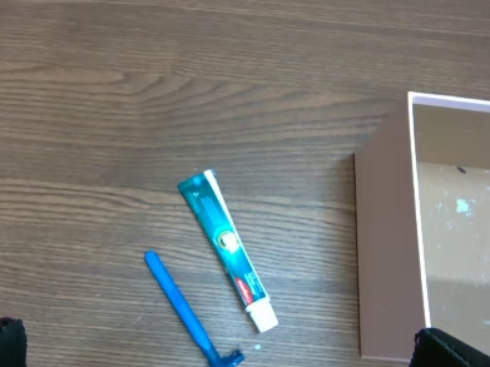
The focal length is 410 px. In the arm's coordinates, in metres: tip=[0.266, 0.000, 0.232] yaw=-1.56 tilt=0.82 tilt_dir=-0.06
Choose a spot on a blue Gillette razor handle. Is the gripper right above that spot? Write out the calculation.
Blue Gillette razor handle: pixel (222, 365)
Spot straight below the gripper: (190, 349)
Error right in the picture ≈ 0.024 m
Error up in the picture ≈ -0.011 m
Picture right, in the arm's axes = (cos(yaw), sin(yaw)) = (cos(-1.56), sin(-1.56)) = (0.011, -1.000)
Picture up, in the arm's axes = (-sin(yaw), cos(yaw)) = (1.000, 0.011)
Move = error right × picture right + error up × picture up = 0.024 × (0.011, -1.000) + (-0.011) × (1.000, 0.011) = (-0.011, -0.024) m
Target = tip + move = (0.266, 0.000) + (-0.011, -0.024) = (0.255, -0.024) m
Length of the move = √((-0.011)² + (-0.024)²) = 0.026 m
Lined up (within 0.02 m)? 0.026 ≥ 0.02, so no
